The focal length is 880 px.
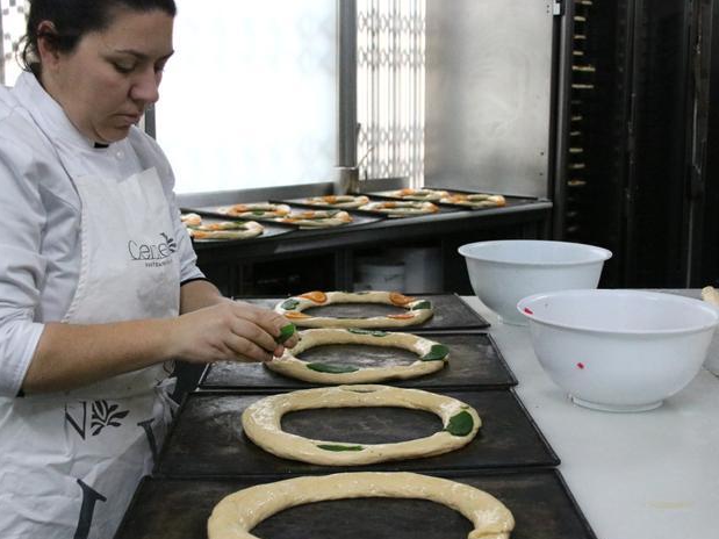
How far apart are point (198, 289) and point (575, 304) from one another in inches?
32.1

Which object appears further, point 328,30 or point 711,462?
point 328,30

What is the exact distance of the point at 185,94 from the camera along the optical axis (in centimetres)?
405

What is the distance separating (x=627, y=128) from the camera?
474 centimetres

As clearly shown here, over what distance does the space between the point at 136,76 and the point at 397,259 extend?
2.64m

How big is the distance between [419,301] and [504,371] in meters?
0.53

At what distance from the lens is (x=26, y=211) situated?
140 centimetres

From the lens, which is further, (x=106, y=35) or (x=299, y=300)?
(x=299, y=300)

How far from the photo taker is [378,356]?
73.2 inches

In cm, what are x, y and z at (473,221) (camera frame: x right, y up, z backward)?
(53, 22, -405)

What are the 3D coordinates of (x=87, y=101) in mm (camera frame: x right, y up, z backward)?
(-468, 289, -1517)

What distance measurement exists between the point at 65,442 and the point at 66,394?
0.27 feet

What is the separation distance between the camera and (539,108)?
15.1 feet

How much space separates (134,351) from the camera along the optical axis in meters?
1.40

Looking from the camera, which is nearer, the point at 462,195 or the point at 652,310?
the point at 652,310

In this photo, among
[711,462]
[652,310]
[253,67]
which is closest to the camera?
[711,462]

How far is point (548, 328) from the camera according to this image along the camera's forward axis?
1507 mm

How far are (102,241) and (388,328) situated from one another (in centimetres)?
74

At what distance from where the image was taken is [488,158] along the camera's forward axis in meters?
4.90

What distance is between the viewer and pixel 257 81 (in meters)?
4.34

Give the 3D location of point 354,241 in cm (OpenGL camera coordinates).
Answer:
(-2, 12, -358)

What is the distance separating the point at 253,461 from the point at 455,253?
303 centimetres

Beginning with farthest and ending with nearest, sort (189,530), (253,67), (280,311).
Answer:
(253,67) > (280,311) > (189,530)
